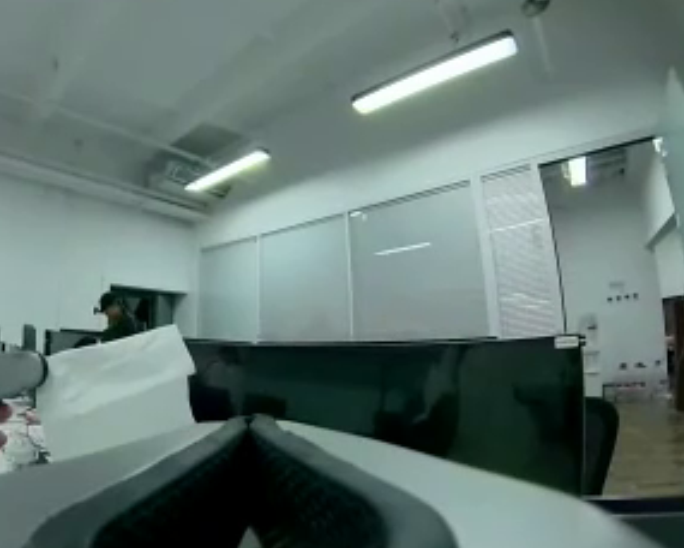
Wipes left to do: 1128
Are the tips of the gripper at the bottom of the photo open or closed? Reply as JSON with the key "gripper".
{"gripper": "closed"}

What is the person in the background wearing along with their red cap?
The cap is dark, not red; their top is dark too.

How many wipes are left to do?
There are 1128 wipes left to do.

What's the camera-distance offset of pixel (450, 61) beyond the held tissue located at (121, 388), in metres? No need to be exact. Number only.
1.9

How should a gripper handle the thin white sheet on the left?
Pinch it gently by an edge and move it slowly so it doesn't tear or crumple.

